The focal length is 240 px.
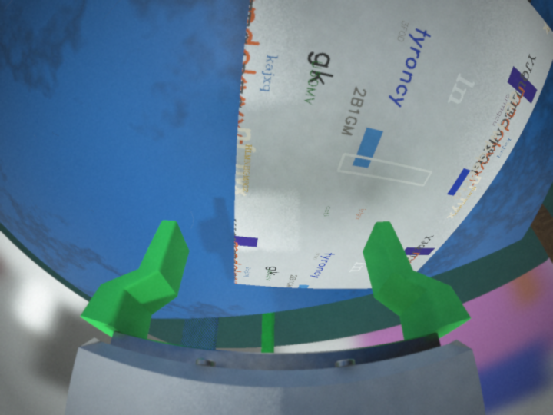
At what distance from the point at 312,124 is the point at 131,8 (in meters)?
0.11

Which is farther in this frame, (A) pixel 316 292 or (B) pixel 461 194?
(A) pixel 316 292

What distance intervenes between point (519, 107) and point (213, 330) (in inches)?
78.84

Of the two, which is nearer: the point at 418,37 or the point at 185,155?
the point at 418,37

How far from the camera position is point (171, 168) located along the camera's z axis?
145 mm

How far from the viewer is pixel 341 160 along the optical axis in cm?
9.8

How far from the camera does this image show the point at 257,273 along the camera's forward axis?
164 mm

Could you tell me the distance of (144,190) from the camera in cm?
15.8

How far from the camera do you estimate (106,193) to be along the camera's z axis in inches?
6.24

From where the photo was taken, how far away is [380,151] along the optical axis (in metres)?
0.09

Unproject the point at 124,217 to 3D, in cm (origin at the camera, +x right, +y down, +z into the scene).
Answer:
(-13.4, 0.9, 17.9)

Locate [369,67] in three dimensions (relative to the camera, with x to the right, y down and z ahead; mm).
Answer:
(33, -49, 69)

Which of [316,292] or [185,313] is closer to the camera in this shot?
[316,292]

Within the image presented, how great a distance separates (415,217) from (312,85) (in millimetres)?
98

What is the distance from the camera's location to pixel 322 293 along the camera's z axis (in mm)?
276

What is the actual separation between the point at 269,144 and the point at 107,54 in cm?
10.7

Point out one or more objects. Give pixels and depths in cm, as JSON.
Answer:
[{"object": "box", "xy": [373, 127], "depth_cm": 8.6}]

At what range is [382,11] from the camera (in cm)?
5.3
